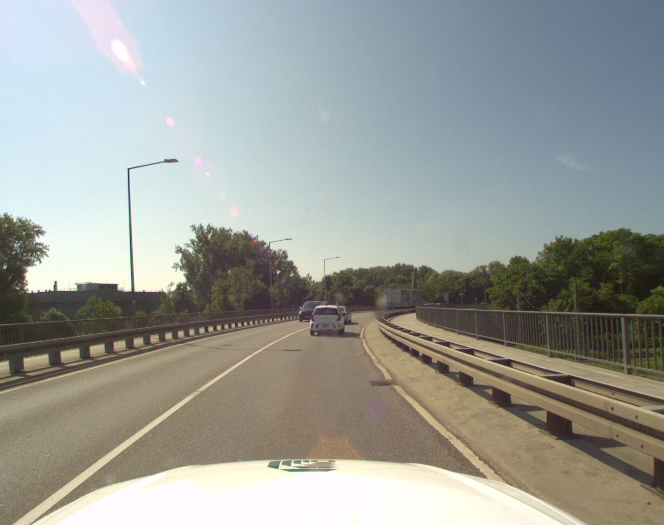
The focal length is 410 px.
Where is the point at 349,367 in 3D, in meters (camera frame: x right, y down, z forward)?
(0.38, 2.47, 9.68)

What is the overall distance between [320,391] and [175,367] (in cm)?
462

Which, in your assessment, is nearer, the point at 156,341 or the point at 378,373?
the point at 378,373

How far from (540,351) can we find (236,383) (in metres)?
7.35

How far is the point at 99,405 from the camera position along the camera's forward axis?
5.97m

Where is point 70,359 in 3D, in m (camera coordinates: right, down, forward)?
(-7.20, 2.62, 10.55)

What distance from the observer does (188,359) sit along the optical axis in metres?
11.3

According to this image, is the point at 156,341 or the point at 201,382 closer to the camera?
the point at 201,382

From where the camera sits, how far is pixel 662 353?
21.4ft

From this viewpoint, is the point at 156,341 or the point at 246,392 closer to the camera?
the point at 246,392

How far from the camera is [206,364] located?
10268 mm

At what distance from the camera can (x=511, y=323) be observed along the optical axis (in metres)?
11.6

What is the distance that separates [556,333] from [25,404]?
33.5ft

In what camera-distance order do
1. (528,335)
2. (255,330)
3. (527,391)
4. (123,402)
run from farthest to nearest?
(255,330), (528,335), (123,402), (527,391)

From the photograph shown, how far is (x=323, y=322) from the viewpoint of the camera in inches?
769

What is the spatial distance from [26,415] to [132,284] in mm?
15678

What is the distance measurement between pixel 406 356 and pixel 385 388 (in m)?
3.67

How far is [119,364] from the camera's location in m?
10.2

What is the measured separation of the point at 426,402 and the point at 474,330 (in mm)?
9224

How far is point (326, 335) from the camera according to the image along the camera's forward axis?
65.3ft

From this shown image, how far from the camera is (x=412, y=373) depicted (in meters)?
8.22

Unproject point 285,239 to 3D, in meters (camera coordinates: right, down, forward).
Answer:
(-5.29, -2.44, 45.81)

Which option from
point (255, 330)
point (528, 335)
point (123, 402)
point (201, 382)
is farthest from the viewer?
point (255, 330)
